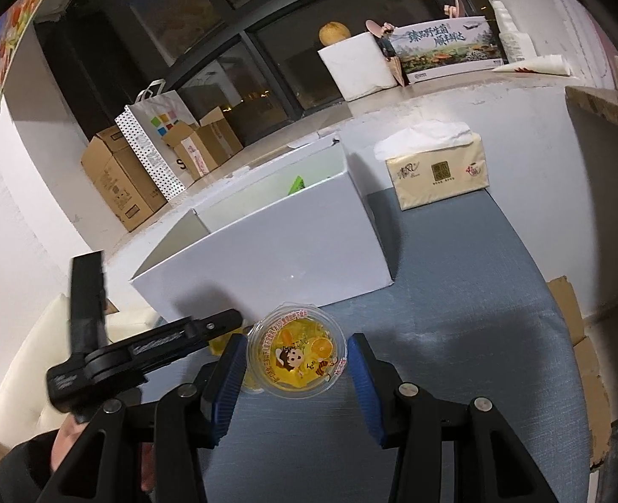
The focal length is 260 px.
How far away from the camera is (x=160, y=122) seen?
2.494ft

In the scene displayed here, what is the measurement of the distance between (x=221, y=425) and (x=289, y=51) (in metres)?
1.022

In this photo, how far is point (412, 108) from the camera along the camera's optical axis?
0.326 m

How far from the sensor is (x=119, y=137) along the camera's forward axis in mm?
686

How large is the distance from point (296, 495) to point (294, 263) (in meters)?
0.188

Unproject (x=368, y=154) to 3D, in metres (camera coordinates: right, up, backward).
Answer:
(0.094, 0.155, -0.386)

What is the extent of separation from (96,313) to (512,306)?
1.012 ft

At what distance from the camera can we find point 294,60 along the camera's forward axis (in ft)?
2.469

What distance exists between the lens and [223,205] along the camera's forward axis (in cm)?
42.3

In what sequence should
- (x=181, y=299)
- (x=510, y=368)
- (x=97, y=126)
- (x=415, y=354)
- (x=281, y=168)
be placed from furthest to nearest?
(x=97, y=126) > (x=281, y=168) > (x=181, y=299) > (x=415, y=354) > (x=510, y=368)

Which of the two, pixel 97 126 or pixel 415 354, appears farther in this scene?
pixel 97 126

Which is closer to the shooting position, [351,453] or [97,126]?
[351,453]

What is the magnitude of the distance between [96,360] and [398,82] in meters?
0.806

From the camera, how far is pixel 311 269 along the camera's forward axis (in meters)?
0.232

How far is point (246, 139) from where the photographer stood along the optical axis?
97.9 cm

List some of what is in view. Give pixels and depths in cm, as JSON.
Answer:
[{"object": "box", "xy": [266, 251], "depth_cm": 22.3}, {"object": "tissue pack", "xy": [438, 170], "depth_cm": 28.6}, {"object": "cartoon lid", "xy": [296, 351], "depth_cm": 11.1}]

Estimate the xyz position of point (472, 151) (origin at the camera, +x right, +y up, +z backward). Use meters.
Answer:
(0.202, 0.126, -0.259)

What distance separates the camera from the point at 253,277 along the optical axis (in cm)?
24.1
